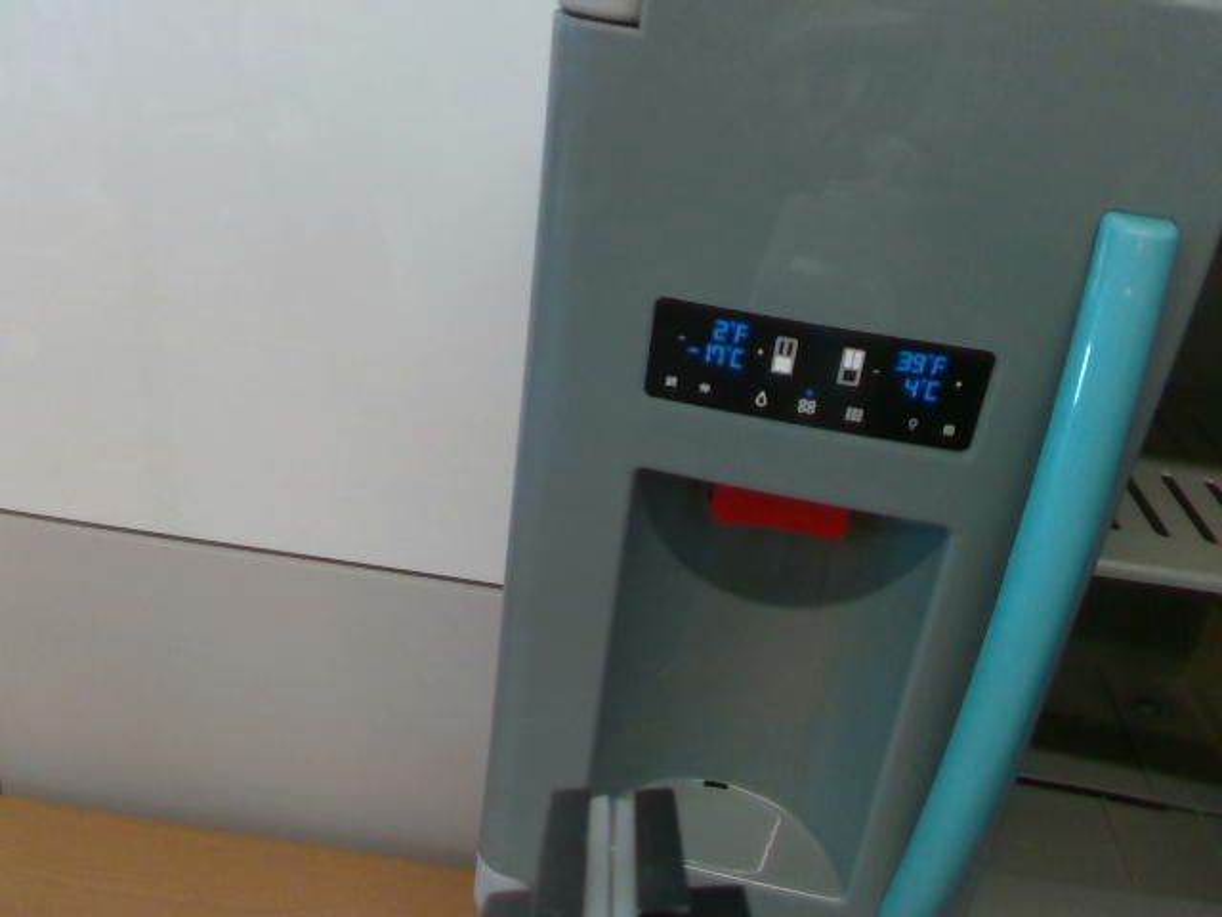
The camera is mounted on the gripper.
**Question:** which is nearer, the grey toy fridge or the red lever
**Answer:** grey toy fridge

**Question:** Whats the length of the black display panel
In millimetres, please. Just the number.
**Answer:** 82

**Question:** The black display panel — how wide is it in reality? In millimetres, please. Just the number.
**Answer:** 25

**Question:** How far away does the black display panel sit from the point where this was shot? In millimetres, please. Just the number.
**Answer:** 289

